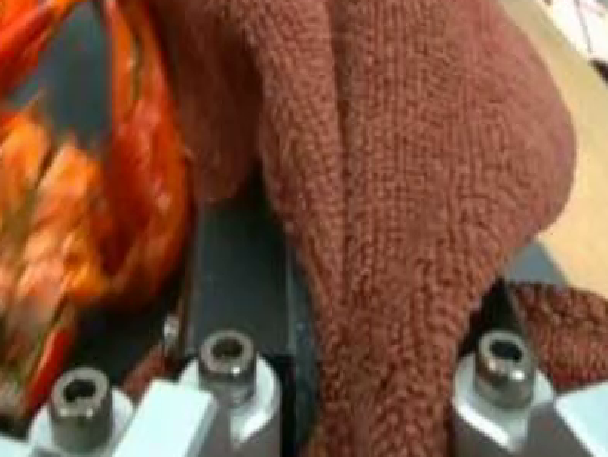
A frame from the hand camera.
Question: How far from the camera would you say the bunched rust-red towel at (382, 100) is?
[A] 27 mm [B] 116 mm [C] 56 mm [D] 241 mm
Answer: B

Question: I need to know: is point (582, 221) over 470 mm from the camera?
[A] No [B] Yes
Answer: A

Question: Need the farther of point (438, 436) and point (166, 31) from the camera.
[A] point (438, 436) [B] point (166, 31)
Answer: B

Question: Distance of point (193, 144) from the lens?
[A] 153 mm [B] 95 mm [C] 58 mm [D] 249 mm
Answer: A

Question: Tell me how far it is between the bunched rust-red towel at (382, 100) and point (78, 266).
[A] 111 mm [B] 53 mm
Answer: B

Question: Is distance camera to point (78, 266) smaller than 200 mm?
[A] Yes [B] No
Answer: A

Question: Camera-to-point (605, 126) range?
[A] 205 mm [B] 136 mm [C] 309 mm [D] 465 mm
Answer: D

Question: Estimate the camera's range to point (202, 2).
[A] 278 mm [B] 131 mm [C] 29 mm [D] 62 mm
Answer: B

